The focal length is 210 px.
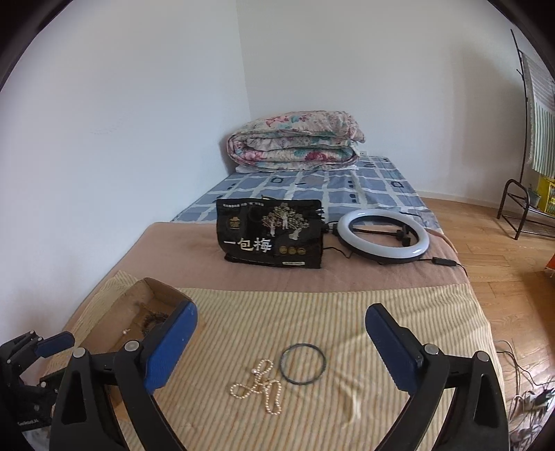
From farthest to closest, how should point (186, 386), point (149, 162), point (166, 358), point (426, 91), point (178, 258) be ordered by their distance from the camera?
point (426, 91) > point (149, 162) > point (178, 258) > point (186, 386) > point (166, 358)

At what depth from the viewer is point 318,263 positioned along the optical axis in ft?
1.475

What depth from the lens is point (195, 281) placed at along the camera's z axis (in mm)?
461

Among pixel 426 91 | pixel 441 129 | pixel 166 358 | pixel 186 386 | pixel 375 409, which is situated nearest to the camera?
pixel 166 358

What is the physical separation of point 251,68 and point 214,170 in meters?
0.919

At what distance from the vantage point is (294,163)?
111.7cm

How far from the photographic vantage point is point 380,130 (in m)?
1.270

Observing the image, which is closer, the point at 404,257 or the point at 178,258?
the point at 404,257

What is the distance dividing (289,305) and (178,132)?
85.1 centimetres

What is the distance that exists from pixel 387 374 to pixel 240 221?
1.339ft

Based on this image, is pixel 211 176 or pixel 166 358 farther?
pixel 211 176

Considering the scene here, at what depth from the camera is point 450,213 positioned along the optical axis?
3.982ft

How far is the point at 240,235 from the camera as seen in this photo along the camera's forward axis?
1.542ft

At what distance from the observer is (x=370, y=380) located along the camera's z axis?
237 millimetres

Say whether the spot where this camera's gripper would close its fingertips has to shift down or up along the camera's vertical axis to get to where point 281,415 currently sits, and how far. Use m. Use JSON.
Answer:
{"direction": "down", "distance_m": 0.195}

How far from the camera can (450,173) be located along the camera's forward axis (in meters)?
1.253

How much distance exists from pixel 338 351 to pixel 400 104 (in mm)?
1609

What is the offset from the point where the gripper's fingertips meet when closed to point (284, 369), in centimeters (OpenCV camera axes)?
(0.7, 15.4, 14.7)

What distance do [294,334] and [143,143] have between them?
0.785m

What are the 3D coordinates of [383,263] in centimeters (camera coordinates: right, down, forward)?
(23.4, 5.0, 43.9)

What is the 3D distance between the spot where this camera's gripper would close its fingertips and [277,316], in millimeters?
252

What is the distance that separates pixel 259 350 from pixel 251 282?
16.6 cm

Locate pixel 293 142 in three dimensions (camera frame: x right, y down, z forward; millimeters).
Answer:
(80, -528, 1051)

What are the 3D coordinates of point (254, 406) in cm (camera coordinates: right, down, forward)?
(-3.4, 22.8, 22.9)

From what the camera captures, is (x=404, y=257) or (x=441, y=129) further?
(x=441, y=129)

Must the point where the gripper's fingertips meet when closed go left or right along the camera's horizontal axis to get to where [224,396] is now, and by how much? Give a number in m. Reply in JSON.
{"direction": "left", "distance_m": 0.080}

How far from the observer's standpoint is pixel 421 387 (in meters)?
0.046
